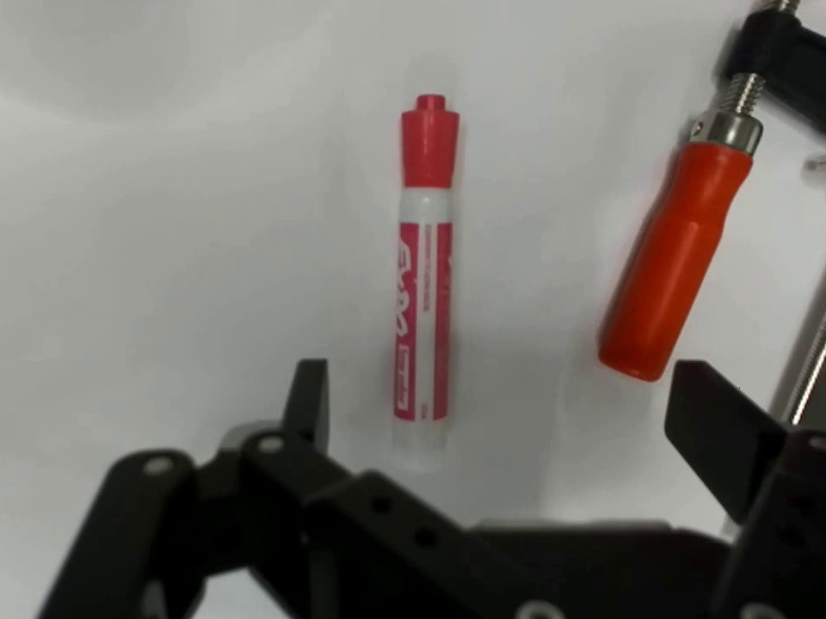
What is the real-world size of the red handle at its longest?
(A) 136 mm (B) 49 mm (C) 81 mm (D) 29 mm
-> (C)
